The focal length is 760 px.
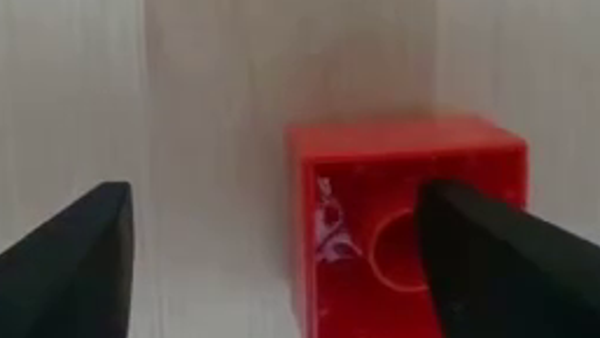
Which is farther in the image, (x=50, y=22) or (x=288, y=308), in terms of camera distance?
(x=288, y=308)

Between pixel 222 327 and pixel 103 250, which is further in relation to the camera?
pixel 222 327

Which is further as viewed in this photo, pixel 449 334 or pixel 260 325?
pixel 260 325

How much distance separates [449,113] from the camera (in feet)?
0.430

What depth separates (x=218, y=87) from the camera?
124 millimetres

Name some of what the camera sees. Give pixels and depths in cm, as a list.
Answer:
- red block (409,236): 12.1 cm

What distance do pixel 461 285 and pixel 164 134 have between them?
0.177ft

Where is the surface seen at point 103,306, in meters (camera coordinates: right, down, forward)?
(-0.022, 0.016, 0.085)

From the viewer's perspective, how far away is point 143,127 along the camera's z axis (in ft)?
0.408

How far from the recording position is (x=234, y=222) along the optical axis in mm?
131

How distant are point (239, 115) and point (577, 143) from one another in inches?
2.29

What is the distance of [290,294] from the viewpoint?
0.137 meters

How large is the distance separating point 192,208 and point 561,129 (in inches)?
2.53

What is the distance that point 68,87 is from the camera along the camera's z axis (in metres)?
0.120

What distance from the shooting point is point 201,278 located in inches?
5.26

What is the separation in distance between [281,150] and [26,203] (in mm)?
44

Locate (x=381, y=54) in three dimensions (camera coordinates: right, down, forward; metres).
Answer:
(0.013, -0.019, 0.126)

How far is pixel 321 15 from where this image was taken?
0.123 metres
